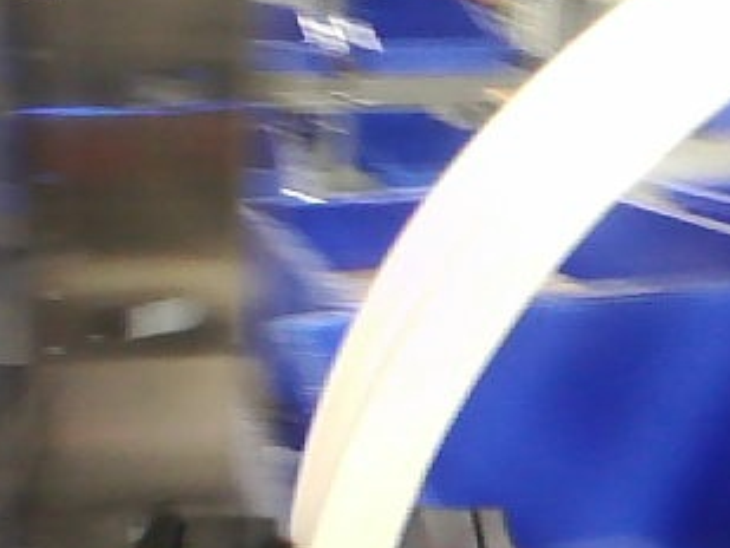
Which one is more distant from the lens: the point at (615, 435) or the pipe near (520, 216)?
Looks like the point at (615, 435).

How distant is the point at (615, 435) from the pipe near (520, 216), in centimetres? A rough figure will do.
Estimated: 62 centimetres.

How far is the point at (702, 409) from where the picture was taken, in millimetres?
Close to 697 millimetres.

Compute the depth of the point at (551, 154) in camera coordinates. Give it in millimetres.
Approximately 98 millimetres.

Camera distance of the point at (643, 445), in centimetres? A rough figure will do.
It's 70 centimetres away.

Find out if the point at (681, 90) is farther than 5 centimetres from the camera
Yes

